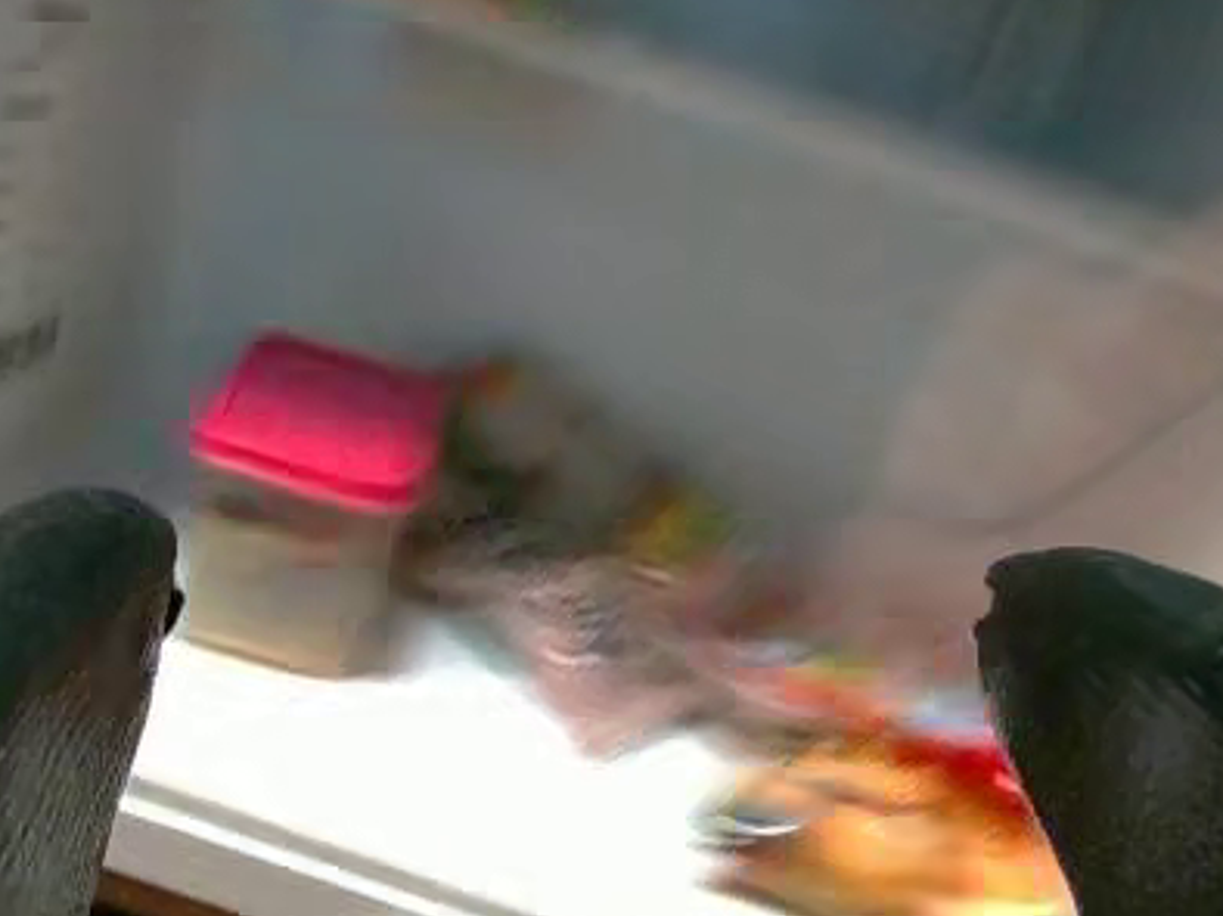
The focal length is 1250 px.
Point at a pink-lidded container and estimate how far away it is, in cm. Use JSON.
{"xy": [318, 439], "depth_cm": 34.9}
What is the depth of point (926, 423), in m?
0.438
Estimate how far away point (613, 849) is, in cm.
32.6
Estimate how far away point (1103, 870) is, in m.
0.085
